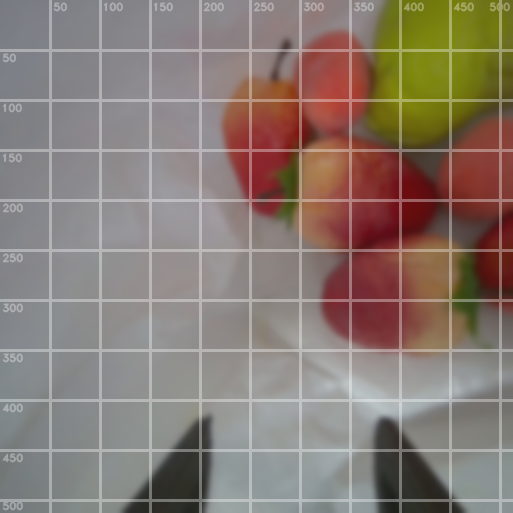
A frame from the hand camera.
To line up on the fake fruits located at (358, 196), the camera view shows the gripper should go up.
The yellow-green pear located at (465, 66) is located one hundred thirty-five millimetres from the end effector's fingertips.
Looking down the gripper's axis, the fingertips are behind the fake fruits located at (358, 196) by sixty-three millimetres.
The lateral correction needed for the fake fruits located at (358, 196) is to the right.
